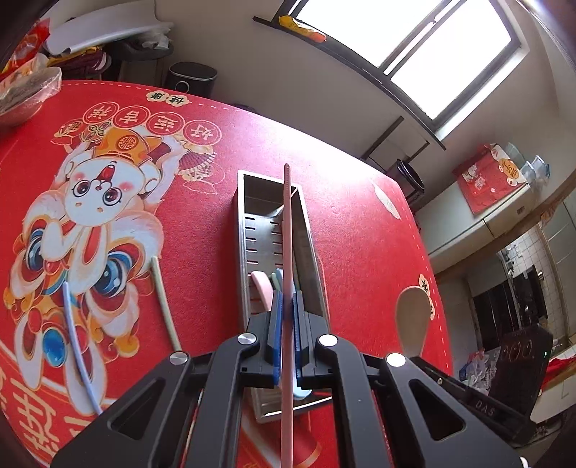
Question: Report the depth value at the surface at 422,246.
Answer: Estimated at 53.6 cm.

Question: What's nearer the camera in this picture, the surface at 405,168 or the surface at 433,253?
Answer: The surface at 405,168 is closer.

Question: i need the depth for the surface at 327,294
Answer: The camera is 29.8 cm from the surface at 327,294.

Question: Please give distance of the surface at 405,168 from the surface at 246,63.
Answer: About 106.7 cm, straight-line.

